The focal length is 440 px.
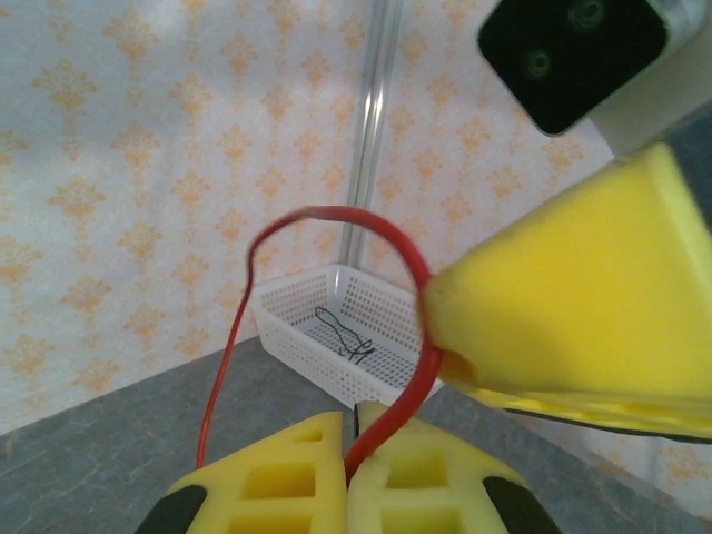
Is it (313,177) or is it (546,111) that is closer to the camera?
(546,111)

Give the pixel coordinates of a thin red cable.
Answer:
(335,213)

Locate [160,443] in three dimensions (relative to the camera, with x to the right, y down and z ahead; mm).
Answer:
(-241, 222, 551)

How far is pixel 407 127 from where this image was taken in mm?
777

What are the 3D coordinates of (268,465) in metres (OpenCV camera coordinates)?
(-0.013, 0.032, 0.071)

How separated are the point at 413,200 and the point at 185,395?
1.641 feet

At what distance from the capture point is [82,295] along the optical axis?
1.798ft

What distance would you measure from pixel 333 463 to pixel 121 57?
0.557 meters

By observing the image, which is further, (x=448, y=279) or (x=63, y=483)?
(x=63, y=483)

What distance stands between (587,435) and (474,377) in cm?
75.2

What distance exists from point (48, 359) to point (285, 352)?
0.320 m

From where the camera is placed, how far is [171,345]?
675mm

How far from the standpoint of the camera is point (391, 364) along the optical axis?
0.774 m

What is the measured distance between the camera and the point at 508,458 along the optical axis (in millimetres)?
613

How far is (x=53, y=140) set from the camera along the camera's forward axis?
467mm

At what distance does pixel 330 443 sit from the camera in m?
0.074

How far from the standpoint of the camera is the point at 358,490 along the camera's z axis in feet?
0.202

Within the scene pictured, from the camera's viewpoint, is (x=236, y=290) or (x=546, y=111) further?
(x=236, y=290)
